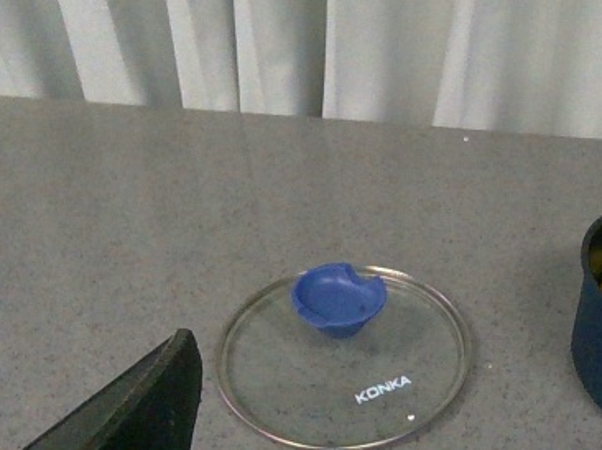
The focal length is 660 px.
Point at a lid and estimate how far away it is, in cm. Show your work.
Pixel: (311, 390)
Edge pixels: (217, 376), (468, 345)
Apparent size = √((468 - 217)² + (376 - 345)²) = 253 px
True size ≈ 16.7 cm
Distance from the camera = focal length × true size / apparent size = 660 × 16.7 / 253 = 43.6 cm
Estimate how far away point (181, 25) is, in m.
0.718
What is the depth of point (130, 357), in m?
0.440
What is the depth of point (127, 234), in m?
0.569
